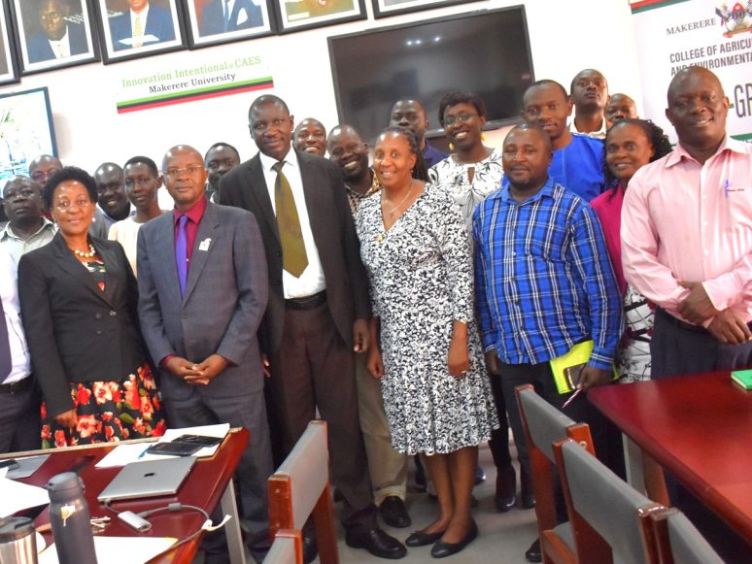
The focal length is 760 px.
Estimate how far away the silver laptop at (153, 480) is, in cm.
184.0
